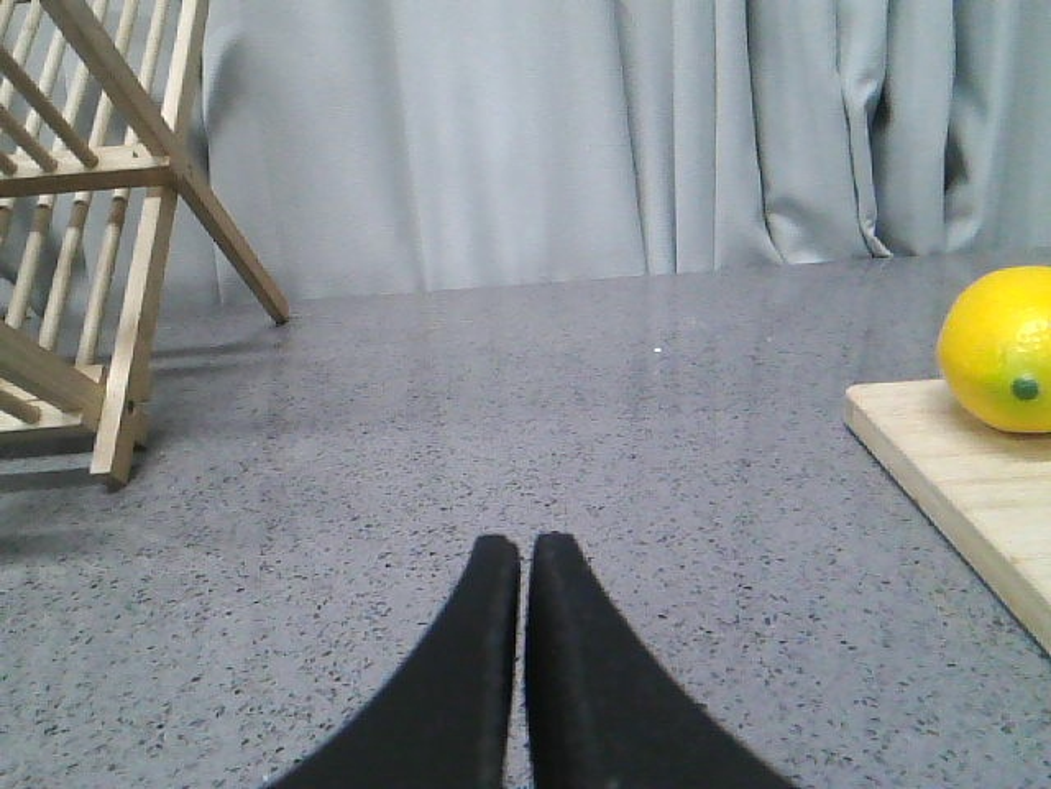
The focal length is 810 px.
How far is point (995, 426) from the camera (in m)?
0.315
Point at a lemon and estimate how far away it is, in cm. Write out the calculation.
Pixel: (1000, 349)
Opposite edges: (994, 272), (994, 428)
Apparent size = 428 − 272 = 156 px
True size ≈ 6.3 cm
Distance from the camera = focal length × true size / apparent size = 810 × 6.3 / 156 = 32.7 cm
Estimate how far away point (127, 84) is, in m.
0.404
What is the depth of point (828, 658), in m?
0.243
